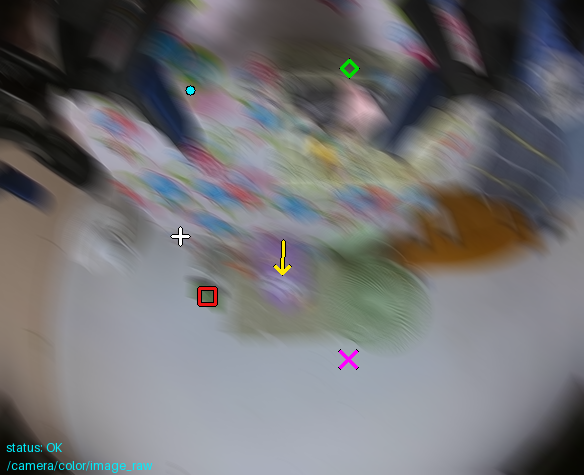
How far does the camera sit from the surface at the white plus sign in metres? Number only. 0.621
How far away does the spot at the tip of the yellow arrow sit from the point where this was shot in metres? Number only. 0.615
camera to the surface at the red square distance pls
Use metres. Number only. 0.577
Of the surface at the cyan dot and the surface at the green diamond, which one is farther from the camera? surface at the cyan dot
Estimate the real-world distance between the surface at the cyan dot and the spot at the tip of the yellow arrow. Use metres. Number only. 0.506
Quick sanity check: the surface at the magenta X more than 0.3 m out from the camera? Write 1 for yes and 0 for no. 1
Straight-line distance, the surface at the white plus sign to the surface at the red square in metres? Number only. 0.195
